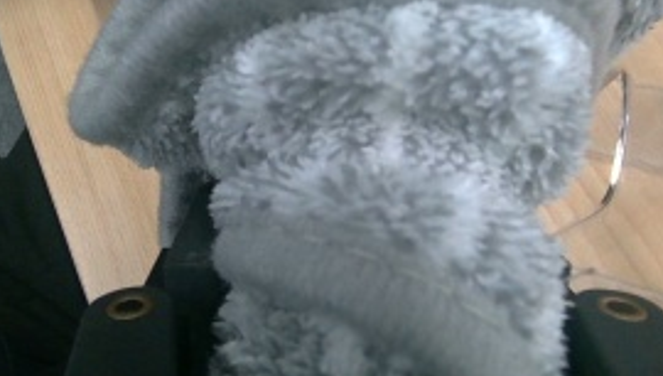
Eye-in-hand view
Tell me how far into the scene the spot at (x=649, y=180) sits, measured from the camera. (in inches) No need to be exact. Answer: Roughly 10 inches.
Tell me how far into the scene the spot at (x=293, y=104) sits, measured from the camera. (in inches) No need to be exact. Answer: Roughly 3 inches.
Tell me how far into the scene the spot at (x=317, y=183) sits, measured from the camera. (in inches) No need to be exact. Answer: Roughly 3 inches.
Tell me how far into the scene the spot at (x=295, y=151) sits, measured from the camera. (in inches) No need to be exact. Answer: Roughly 3 inches.
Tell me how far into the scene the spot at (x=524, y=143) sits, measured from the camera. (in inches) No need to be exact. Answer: Roughly 3 inches.
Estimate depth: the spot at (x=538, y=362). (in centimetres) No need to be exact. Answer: Roughly 6 centimetres.
